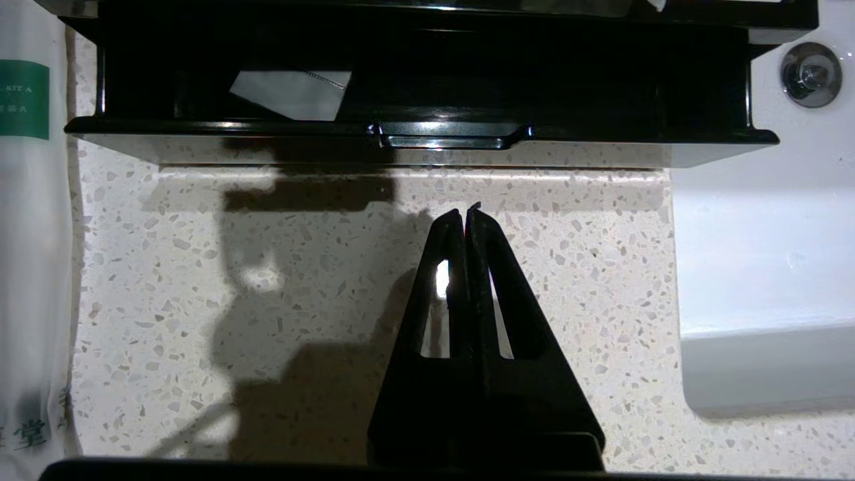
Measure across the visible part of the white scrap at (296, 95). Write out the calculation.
Real span ≈ 3.9 cm
Edges: (237, 95), (343, 95)
Span in pixels = 343 − 237 = 106 px
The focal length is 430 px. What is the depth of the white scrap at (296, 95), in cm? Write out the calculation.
Depth = focal length × real span / span in pixels = 430 × 3.9 / 106 = 15.8 cm
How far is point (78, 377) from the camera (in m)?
0.17
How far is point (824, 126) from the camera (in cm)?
36.3
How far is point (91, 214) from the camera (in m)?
0.17
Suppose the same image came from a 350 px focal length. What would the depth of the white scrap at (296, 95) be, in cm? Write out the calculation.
Depth = focal length × real span / span in pixels = 350 × 3.9 / 106 = 12.9 cm
